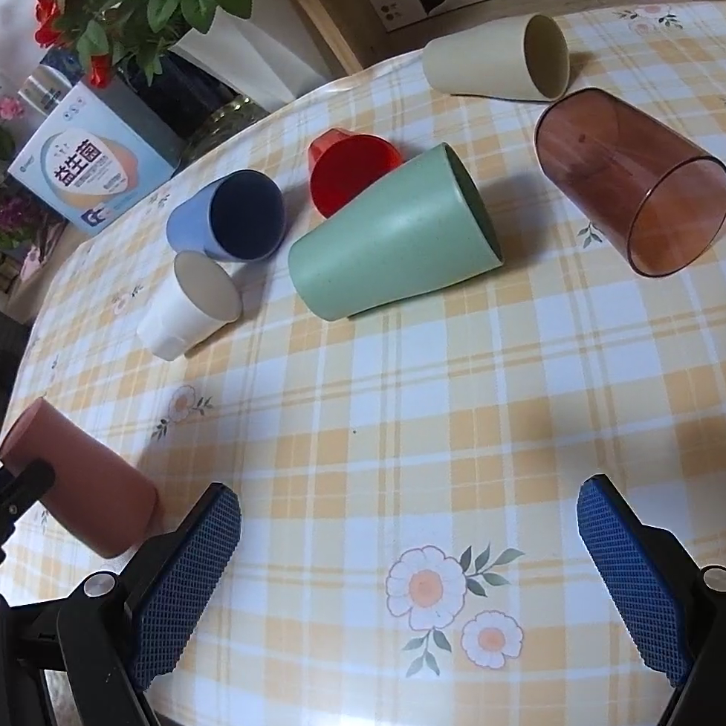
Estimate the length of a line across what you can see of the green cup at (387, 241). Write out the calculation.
Actual size ≈ 6.0 cm
Edge pixels: (365, 190), (411, 296)
Size in pixels = √((411 - 365)² + (296 - 190)²) = 116 px
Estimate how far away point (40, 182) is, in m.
0.561
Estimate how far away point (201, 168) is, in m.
0.499
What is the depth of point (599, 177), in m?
0.185
